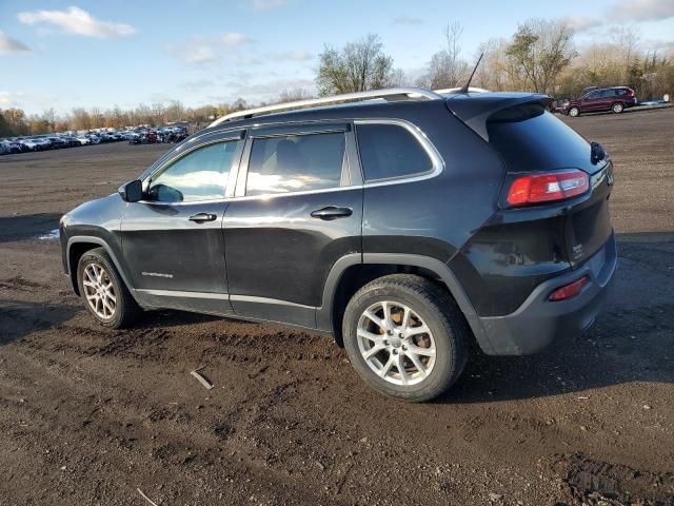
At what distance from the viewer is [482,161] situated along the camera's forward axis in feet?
10.4

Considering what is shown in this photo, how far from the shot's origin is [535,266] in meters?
3.08

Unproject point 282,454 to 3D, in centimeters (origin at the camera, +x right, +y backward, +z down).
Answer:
(-31, -313, 116)

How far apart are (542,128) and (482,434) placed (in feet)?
6.34

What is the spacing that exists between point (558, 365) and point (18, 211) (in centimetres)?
1356

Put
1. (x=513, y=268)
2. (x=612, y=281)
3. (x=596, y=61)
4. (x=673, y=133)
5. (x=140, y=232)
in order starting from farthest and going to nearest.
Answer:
(x=596, y=61), (x=673, y=133), (x=140, y=232), (x=612, y=281), (x=513, y=268)

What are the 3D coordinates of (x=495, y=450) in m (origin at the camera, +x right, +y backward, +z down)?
(0.87, -3.02, 1.09)

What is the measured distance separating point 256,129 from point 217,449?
226cm

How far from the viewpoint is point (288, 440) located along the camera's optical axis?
3270 mm

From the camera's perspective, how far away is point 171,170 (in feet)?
15.1

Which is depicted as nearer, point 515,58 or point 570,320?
point 570,320

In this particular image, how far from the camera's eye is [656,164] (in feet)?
41.0

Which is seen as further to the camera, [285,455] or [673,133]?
[673,133]

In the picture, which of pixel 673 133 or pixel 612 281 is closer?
pixel 612 281

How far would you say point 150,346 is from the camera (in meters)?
4.80

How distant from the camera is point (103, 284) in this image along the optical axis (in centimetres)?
520

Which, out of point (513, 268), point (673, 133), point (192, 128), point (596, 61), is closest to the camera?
point (513, 268)

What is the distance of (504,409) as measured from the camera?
11.2 feet

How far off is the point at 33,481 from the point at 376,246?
238 centimetres

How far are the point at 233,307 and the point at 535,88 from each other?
204ft

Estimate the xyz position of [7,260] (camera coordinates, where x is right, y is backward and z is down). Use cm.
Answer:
(-501, -833, 12)

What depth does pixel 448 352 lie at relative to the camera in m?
3.31

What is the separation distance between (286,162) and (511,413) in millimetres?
2238
